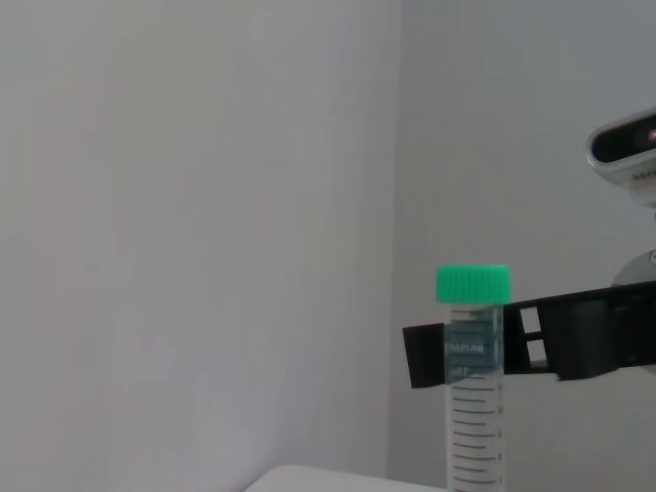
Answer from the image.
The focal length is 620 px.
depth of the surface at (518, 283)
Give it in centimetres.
It's roughly 96.3 centimetres from the lens.
